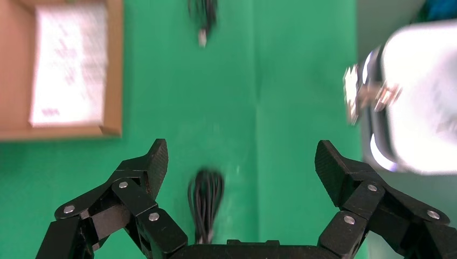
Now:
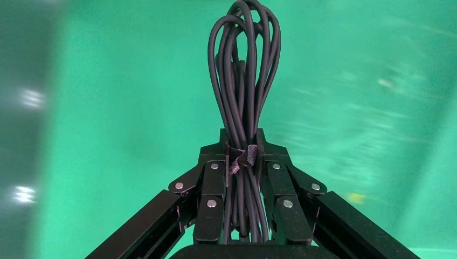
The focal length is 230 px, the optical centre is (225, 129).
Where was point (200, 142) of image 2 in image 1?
hidden
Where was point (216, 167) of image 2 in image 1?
on the gripper
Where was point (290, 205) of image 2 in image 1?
on the gripper
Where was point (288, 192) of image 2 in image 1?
on the gripper
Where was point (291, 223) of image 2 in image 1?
on the gripper
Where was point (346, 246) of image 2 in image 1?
on the gripper
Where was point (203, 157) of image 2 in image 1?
on the gripper
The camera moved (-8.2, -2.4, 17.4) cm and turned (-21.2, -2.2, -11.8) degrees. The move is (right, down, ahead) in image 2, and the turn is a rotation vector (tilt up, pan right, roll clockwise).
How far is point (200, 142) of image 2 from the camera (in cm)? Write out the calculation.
Match in image 1: hidden, so can't triangulate
Estimated depth ≈ 23.0 cm
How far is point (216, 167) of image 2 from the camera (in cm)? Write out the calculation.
Match in image 1: it moves with the camera, so can't triangulate
Estimated depth ≈ 11.9 cm
